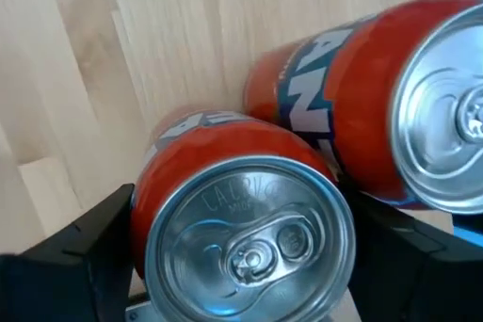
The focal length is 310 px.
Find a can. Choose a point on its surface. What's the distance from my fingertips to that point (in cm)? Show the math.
Where the fingertips would meet: at (233, 204), depth: about 10.9 cm
Can: at (242, 226), depth: about 7.7 cm
Forward = object depth - fingertip depth = 7.7 - 10.9 = -3.2 cm
Right of the fingertips: about -0.1 cm
Down from the fingertips: about 0.0 cm
Distance = sqrt(forward^2 + right^2 + down^2) = sqrt((-3.2)^2 + (-0.1)^2 + 0.0^2) = 3.2 cm
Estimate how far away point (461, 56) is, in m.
0.074
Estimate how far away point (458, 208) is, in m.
0.080
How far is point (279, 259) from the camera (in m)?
0.079
